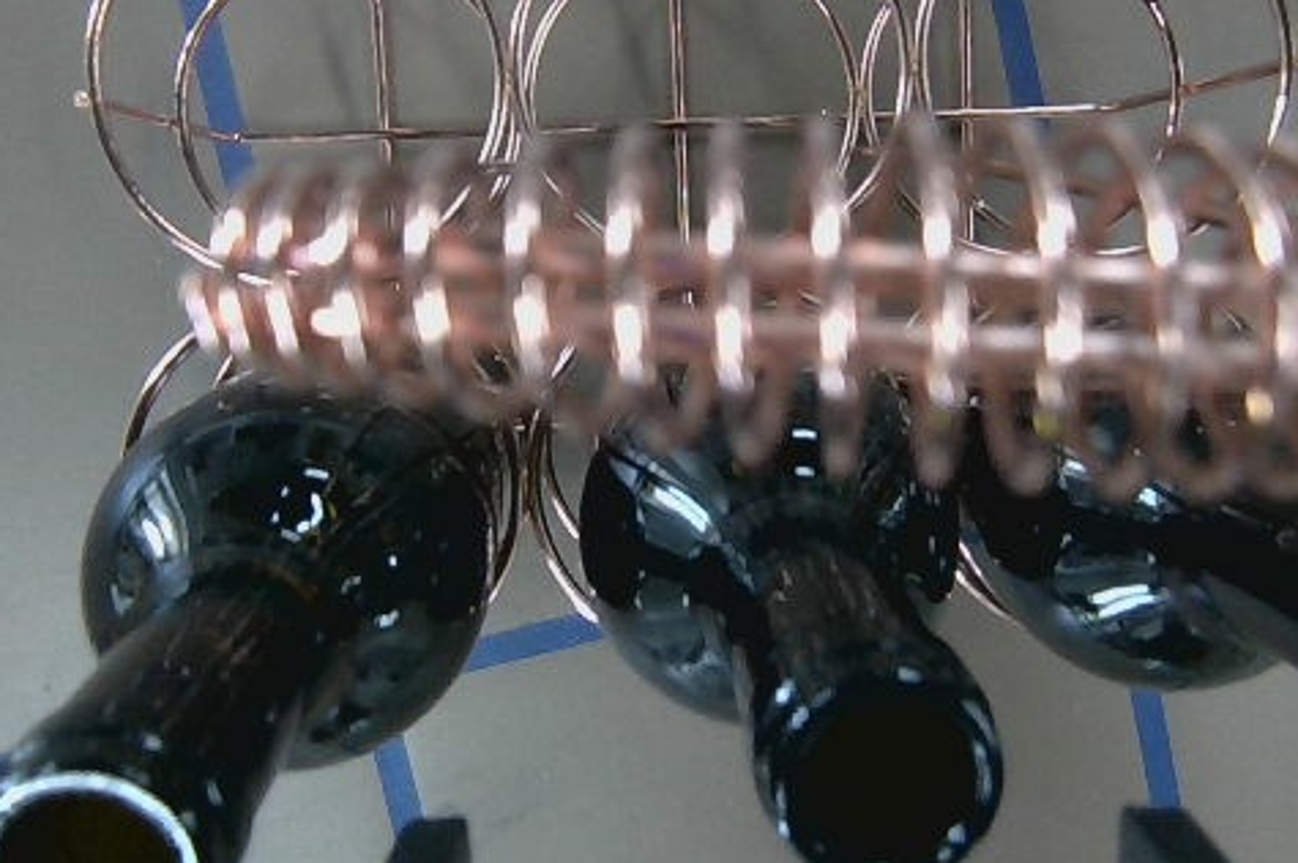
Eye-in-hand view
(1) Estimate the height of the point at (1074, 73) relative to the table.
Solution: 0.0 in
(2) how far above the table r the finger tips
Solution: 9.2 in
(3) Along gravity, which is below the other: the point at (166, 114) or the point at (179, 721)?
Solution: The point at (166, 114)
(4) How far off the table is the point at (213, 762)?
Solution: 9.5 in
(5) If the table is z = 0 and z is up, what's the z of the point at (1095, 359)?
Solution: 9.1 in
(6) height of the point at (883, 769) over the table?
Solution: 9.9 in
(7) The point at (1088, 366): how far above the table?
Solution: 9.1 in
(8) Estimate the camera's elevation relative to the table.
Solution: 15.2 in
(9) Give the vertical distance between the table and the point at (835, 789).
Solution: 9.9 in
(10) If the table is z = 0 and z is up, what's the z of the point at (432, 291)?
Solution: 8.6 in
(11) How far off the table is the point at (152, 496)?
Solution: 6.5 in
